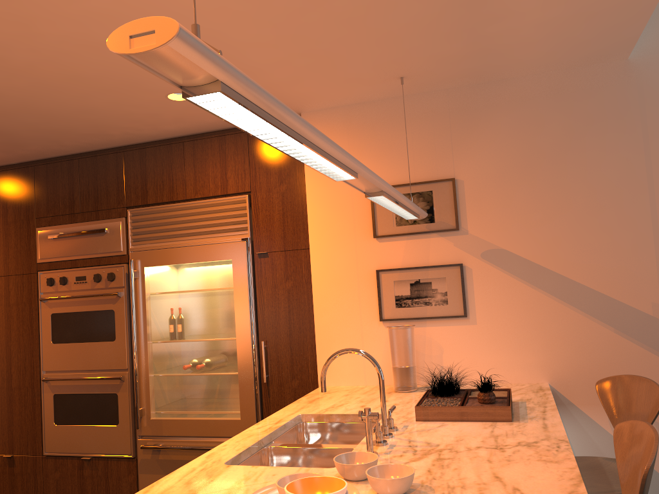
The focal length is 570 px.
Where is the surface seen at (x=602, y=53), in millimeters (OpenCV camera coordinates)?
(1382, -984, 2894)

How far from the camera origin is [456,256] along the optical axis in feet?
10.5

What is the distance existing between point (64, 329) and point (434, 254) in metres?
2.66

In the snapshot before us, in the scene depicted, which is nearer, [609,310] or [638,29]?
[638,29]

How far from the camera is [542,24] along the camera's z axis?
2.51m

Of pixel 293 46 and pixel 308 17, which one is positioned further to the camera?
pixel 293 46

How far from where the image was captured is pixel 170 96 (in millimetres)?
3144

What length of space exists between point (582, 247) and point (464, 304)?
0.68 meters

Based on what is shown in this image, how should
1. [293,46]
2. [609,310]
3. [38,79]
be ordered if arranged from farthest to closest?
1. [609,310]
2. [38,79]
3. [293,46]

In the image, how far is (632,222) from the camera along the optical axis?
295 cm

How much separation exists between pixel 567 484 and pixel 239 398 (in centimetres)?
241

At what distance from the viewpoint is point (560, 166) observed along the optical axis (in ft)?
10.1

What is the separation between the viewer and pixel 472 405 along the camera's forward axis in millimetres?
2363

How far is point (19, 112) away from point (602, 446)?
143 inches

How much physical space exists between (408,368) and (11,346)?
2.99 meters

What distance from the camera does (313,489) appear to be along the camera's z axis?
1311mm

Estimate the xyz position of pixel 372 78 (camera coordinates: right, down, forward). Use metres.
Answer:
(0.23, -0.90, 3.04)

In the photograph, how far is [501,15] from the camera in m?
2.41

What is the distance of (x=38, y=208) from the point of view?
164 inches

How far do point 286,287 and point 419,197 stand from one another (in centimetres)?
99

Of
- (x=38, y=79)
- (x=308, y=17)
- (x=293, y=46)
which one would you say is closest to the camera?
(x=308, y=17)

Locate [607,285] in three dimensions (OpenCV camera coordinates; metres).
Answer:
(1.45, 0.20, 2.97)

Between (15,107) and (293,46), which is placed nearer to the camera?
(293,46)
